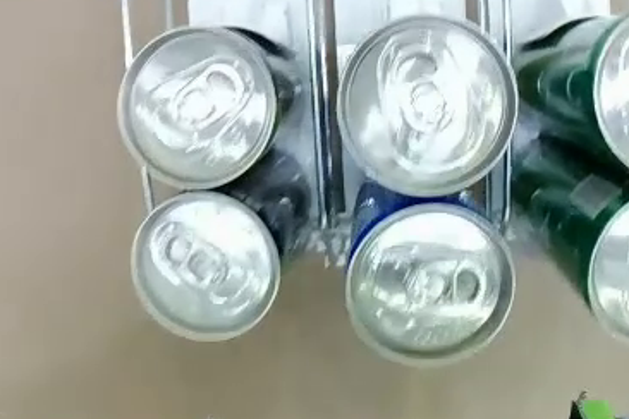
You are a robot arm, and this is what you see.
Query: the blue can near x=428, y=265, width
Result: roughly 2.0 in
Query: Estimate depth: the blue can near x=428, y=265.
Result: Its depth is about 7.4 in.
